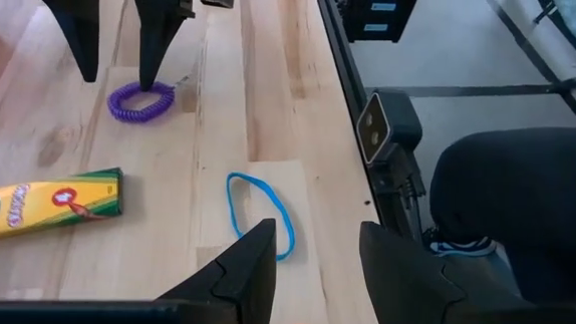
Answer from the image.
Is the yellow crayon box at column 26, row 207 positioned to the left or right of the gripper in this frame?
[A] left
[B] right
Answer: A
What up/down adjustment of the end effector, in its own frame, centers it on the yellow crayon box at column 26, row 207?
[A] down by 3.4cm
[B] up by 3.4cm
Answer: A
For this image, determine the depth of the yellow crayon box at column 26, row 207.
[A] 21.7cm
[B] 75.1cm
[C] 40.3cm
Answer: A
